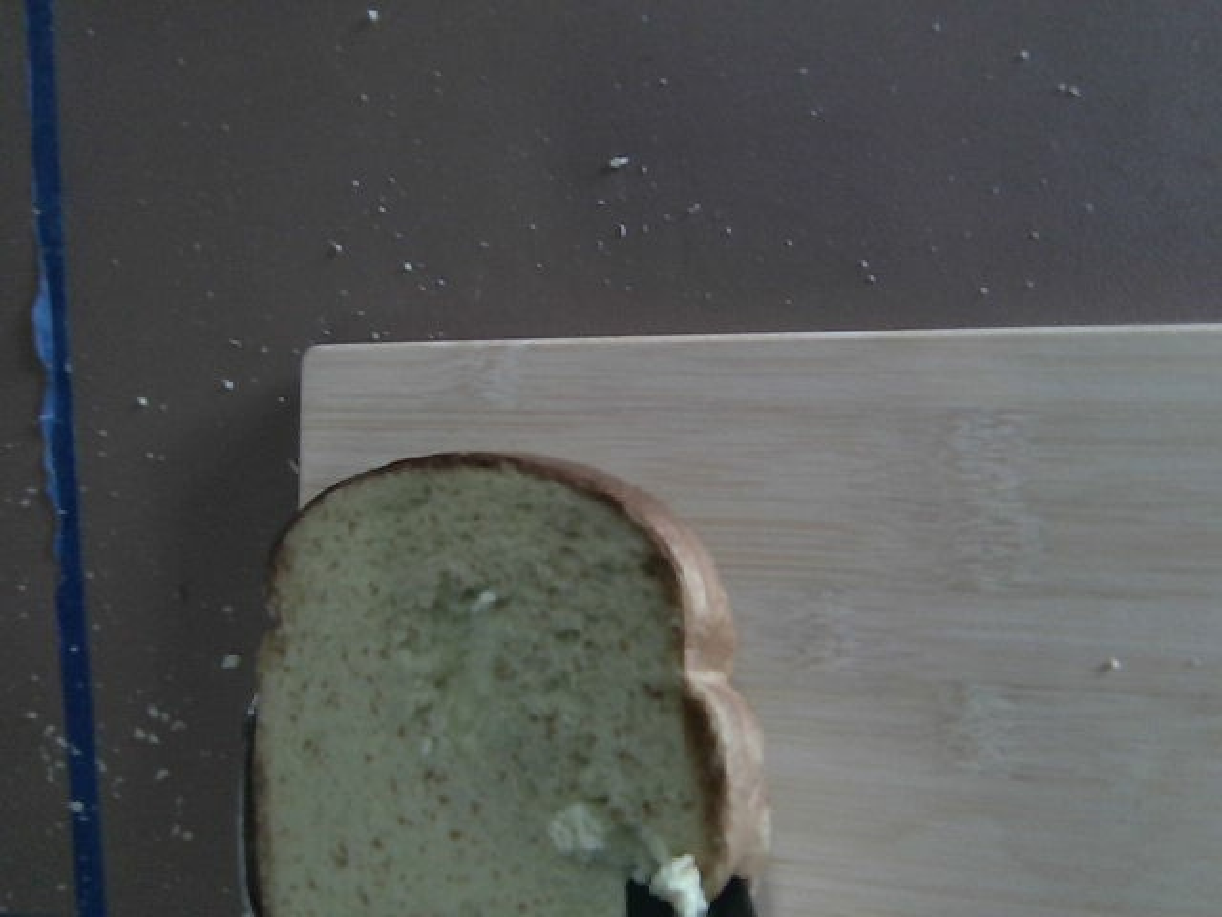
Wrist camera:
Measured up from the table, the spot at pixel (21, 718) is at 0 mm.
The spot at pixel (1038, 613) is 21 mm above the table.
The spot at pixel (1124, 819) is 22 mm above the table.
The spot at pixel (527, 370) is 19 mm above the table.
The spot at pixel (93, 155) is 0 mm above the table.
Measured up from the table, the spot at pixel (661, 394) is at 19 mm.
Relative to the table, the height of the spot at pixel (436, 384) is 19 mm.
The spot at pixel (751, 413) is 20 mm above the table.
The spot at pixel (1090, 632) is 21 mm above the table.
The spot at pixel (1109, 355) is 20 mm above the table.
